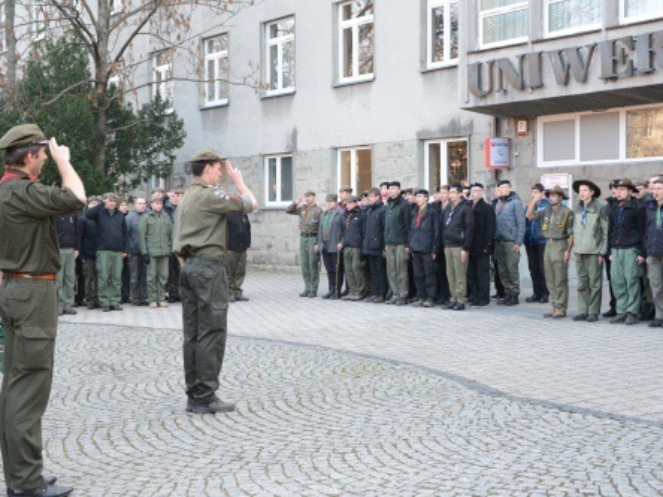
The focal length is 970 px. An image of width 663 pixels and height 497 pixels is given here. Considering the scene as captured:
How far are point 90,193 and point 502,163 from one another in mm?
9966

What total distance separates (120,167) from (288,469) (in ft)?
66.2

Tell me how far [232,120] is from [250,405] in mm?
19691

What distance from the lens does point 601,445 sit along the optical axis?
6.46 m

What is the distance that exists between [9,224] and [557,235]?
10417mm

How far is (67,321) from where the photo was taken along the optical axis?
1476cm

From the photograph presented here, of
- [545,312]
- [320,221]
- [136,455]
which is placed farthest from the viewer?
[320,221]

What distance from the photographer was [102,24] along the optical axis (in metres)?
22.8

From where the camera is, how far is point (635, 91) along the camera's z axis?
1667 centimetres

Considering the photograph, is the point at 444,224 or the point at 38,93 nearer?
the point at 444,224

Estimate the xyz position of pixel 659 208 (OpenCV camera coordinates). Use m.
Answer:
(4.32, -0.53, 13.12)

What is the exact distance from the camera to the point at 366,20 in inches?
906

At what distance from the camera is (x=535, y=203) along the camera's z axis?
16.4 m

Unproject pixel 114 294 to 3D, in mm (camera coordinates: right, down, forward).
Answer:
(-3736, 797, 16561)

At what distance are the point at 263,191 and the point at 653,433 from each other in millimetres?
19928

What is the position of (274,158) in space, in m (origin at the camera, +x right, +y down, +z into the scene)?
(-1.55, -2.41, 26.12)

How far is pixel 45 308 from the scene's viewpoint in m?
5.36

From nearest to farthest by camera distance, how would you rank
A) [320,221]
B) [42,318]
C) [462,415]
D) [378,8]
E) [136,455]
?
[42,318]
[136,455]
[462,415]
[320,221]
[378,8]

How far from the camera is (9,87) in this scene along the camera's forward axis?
22589 millimetres

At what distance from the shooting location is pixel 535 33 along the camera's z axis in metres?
18.1

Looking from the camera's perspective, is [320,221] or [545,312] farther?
[320,221]

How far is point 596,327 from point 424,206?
407cm

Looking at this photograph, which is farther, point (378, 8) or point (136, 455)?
point (378, 8)
